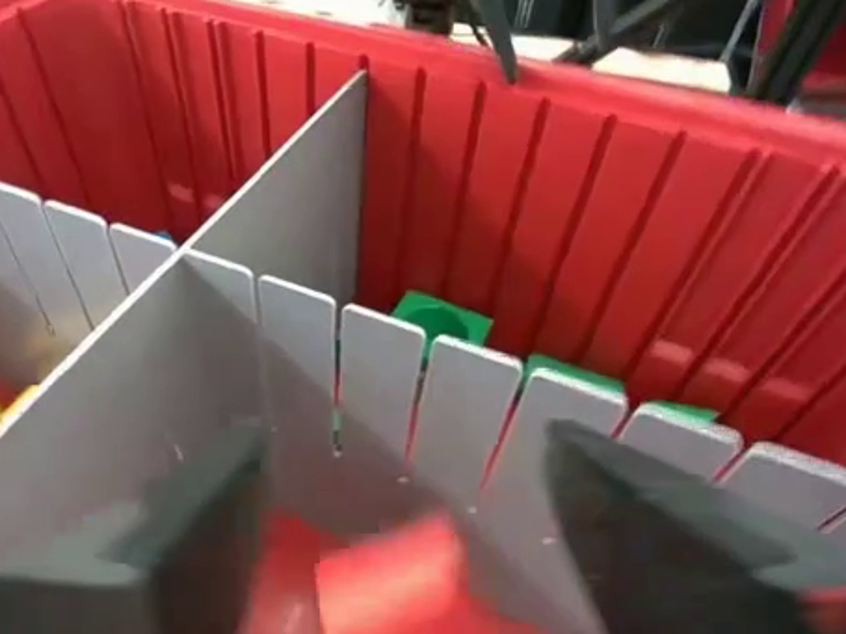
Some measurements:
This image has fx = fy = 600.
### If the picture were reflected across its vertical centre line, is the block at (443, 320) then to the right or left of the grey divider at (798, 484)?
Right.

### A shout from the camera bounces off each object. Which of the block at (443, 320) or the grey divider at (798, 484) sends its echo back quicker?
The grey divider.

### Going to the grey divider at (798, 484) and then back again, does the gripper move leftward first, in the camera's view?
No.

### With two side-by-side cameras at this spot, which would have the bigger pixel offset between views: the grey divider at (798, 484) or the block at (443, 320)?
The grey divider.

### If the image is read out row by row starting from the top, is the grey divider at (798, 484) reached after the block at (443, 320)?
Yes.

